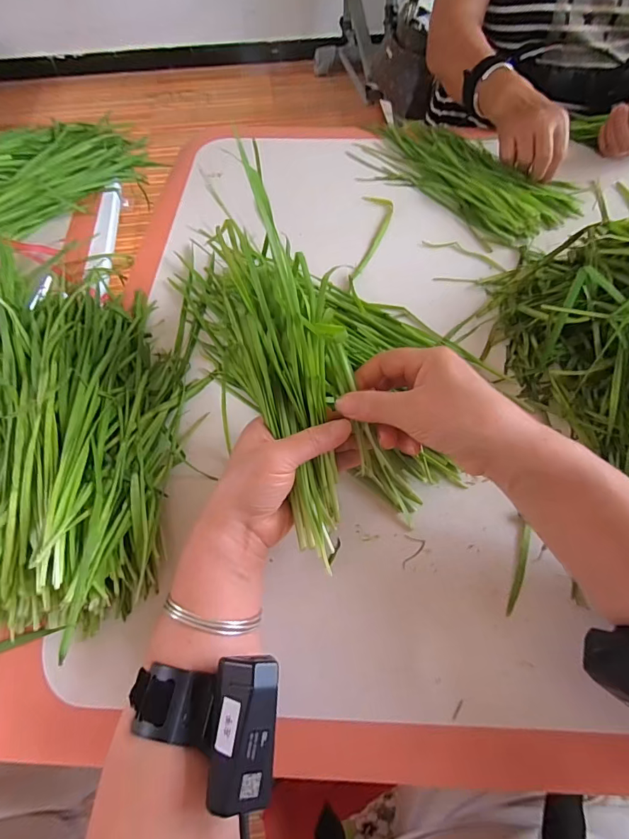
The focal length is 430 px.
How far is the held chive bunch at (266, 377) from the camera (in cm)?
31.5
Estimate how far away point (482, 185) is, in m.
0.57
